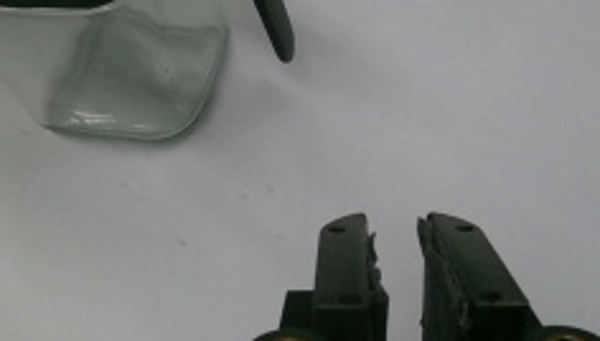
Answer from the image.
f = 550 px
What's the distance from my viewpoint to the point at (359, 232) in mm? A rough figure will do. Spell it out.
ninety-nine millimetres
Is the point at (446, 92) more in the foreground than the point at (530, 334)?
no
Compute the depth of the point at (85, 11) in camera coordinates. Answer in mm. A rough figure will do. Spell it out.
one hundred seventy millimetres
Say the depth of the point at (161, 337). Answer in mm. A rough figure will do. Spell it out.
one hundred seventy-six millimetres
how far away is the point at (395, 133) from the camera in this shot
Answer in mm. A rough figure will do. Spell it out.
two hundred eleven millimetres
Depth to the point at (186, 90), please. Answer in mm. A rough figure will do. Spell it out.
two hundred thirty-four millimetres
